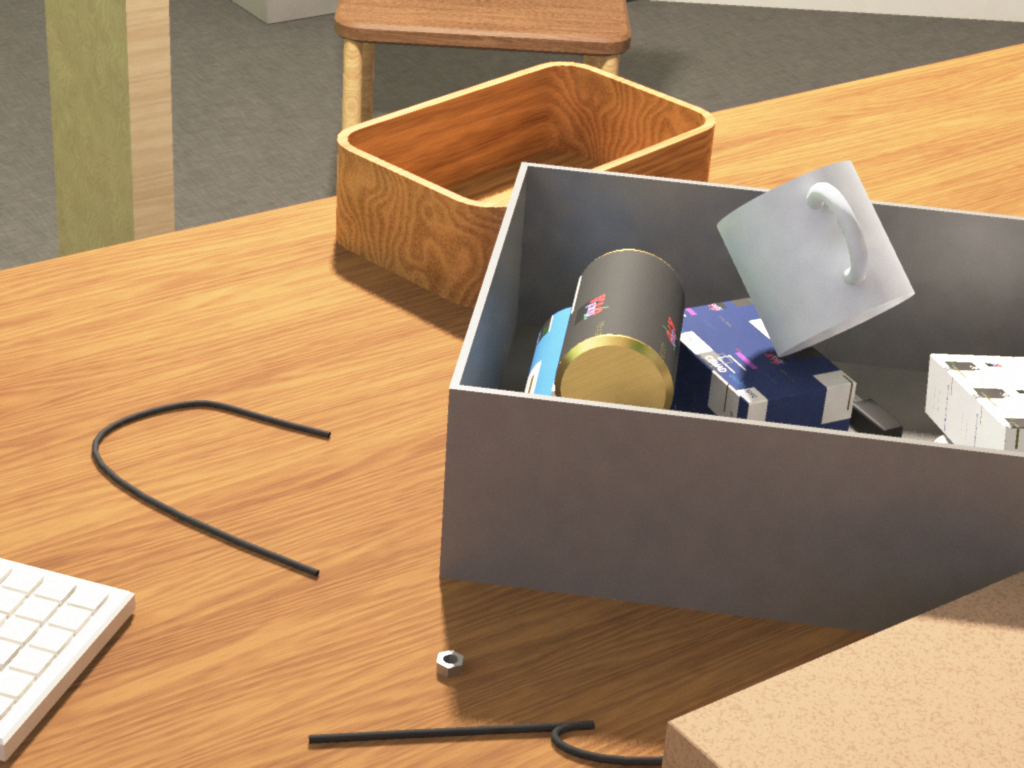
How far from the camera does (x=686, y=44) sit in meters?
4.229

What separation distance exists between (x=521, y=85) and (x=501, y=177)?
0.073 meters

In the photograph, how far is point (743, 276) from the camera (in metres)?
1.153

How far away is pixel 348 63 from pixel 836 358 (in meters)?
1.723

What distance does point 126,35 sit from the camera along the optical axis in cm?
222.7

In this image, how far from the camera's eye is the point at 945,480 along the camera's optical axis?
39.82 inches

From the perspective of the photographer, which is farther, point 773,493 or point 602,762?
point 773,493

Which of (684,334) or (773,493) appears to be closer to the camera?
(773,493)

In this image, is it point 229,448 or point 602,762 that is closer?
point 602,762

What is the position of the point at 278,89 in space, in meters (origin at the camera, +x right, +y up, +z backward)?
(-0.457, 0.576, -3.864)

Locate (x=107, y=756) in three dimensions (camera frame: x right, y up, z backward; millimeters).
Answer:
(-193, -177, -940)

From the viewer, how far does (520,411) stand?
3.361ft

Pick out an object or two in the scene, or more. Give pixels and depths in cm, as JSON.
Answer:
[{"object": "bin", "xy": [488, 159], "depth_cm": 154.5}]

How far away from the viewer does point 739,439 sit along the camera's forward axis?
1.015 metres

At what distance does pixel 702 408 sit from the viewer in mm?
1179

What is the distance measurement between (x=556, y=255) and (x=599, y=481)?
11.85 inches

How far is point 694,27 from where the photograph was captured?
432.6cm

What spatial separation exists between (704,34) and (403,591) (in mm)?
3371
